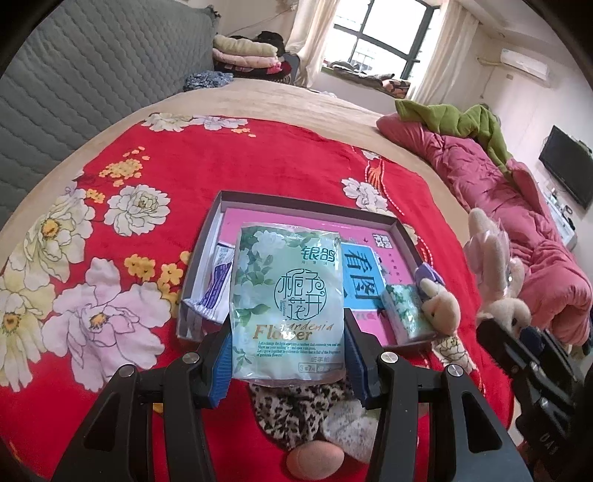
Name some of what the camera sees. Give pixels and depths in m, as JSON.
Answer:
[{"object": "white packet", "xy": [215, 281], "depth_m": 0.213}, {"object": "tray", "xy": [310, 205], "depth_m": 0.346}, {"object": "small rabbit", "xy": [441, 307], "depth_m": 0.207}, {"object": "red blanket", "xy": [185, 155], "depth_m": 0.382}, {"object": "tissue pack", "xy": [285, 296], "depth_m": 0.104}]

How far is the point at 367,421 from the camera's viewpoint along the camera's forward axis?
136 mm

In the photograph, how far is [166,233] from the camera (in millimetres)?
261

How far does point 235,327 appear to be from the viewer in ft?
0.32

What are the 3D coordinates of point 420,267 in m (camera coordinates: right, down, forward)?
(0.161, 0.017, 0.257)

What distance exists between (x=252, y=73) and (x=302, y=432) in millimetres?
1898

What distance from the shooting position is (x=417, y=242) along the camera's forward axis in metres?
0.38

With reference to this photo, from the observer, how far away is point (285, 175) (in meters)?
0.42

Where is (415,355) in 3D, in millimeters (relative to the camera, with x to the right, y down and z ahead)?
(148, 122, 227)

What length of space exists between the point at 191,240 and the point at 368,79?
293.5 centimetres

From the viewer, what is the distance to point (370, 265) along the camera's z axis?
12.42 inches

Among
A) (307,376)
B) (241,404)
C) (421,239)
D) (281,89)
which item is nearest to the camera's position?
(307,376)

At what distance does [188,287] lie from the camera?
0.662 feet

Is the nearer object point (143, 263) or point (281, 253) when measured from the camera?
point (281, 253)

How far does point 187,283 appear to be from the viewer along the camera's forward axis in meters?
0.20

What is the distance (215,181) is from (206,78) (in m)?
1.07

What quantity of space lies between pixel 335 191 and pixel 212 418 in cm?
40.8

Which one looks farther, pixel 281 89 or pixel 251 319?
pixel 281 89
